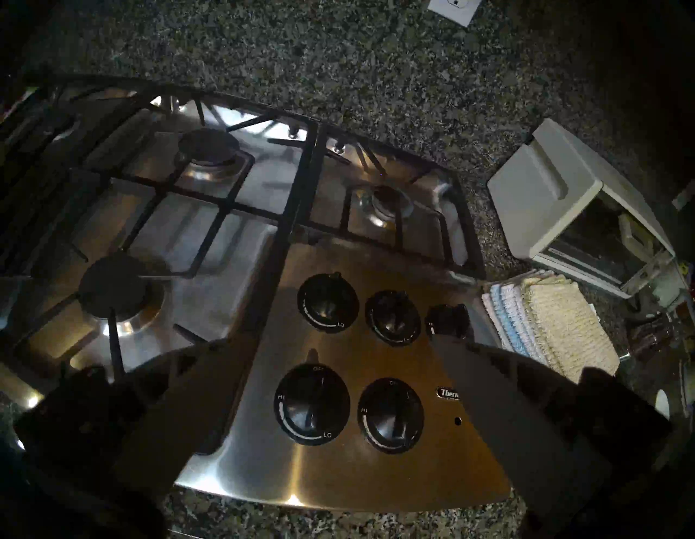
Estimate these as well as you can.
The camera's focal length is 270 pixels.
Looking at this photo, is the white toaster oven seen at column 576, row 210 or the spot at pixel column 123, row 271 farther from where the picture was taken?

the white toaster oven seen at column 576, row 210

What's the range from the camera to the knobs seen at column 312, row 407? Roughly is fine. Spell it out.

twenty-two centimetres

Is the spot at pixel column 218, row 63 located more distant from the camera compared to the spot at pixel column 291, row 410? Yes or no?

yes

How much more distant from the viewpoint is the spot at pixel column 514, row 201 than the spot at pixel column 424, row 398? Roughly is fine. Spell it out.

twenty centimetres

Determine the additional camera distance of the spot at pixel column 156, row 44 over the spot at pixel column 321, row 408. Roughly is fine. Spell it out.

sixteen centimetres

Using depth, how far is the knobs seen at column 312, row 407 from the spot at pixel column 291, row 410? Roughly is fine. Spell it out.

two centimetres

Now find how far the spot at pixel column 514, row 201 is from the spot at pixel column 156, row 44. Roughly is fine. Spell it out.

seventy-three centimetres

